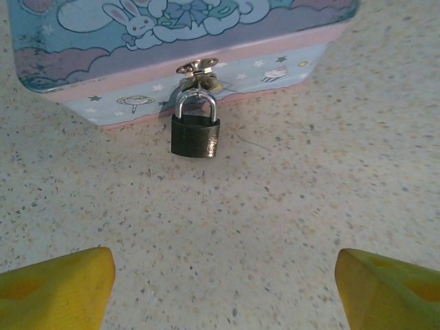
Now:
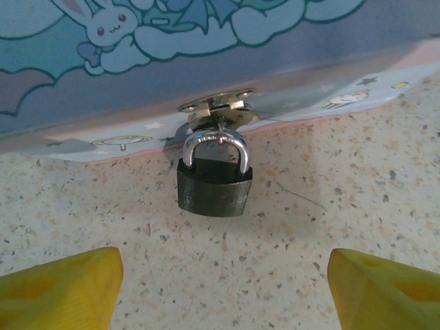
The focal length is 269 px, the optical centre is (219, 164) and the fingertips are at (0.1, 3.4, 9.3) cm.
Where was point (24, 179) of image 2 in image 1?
[53, 143]
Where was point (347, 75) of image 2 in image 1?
[267, 53]
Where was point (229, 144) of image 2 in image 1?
[204, 100]
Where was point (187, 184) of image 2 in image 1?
[177, 130]
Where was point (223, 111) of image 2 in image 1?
[201, 75]
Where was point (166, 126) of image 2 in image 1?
[165, 89]
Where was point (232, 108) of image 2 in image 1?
[205, 73]
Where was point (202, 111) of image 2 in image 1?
[189, 73]
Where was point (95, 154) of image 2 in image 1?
[114, 115]
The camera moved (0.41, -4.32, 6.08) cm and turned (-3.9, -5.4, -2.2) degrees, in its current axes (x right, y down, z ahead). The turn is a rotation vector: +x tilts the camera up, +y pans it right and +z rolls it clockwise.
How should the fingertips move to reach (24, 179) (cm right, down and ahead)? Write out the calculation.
Same point in image 1: (53, 143)
Lens distortion: small
Without the rotation = (53, 143) rotated by (3.9, 5.4, 2.2) degrees = (86, 120)
Parallax in x = 86 - 24 = 62 px
Pixels from centre = 86 - 219 = -133 px
Depth = (focal length · move right - pixels from centre · move ahead) / parallax = (269 · 0.41 - (-133) · 6.08) / 62 = (110.29 - (-808.64)) / 62 = 918.93 / 62 = 14.8 cm
Right of the camera ≈ -10.9 cm
Down from the camera ≈ 0.8 cm
From the fingertips = (right, down, depth) - fingertips = (-10.9, 0.8, 14.8) - (0.1, 3.4, 9.3) = (-11.0, -2.6, 5.5) cm
Is that point where the fingertips would close? no
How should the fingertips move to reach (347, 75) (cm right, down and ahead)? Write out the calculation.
Same point in image 1: (267, 53)
Lens distortion: small
Without the rotation = (267, 53) rotated by (3.9, 5.4, 2.2) degrees = (301, 31)
Parallax in x = 301 - 347 = -46 px
Pixels from centre = 301 - 219 = 82 px
Depth = (focal length · move right - pixels from centre · move ahead) / parallax = (269 · 0.41 - 82 · 6.08) / (-46) = (110.29 - 498.56) / (-46) = -388.27 / (-46) = 8.4 cm
Right of the camera = (x - centre x) · depth / focal length = (347 - 219) · 8.4 / 269 = 4.0 cm
Down from the camera = (y - centre y) · depth / focal length = (75 - 164) · 8.4 / 269 = -2.8 cm
From the fingertips = (right, down, depth) - fingertips = (4.0, -2.8, 8.4) - (0.1, 3.4, 9.3) = (3.9, -6.2, -0.9) cm
Is that point where the fingertips would close? no
